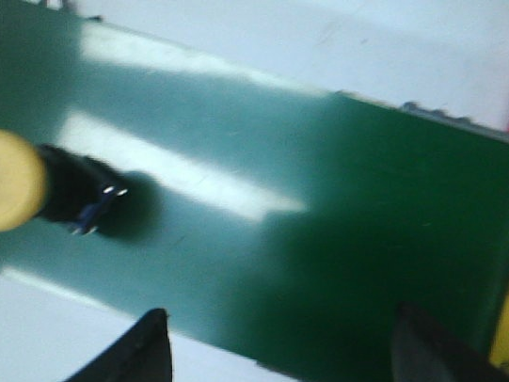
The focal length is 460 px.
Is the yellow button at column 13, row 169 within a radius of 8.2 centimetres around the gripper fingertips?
No.

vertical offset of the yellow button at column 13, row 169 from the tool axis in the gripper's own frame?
2.7 centimetres up.

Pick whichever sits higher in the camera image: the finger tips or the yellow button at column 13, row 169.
The yellow button at column 13, row 169.

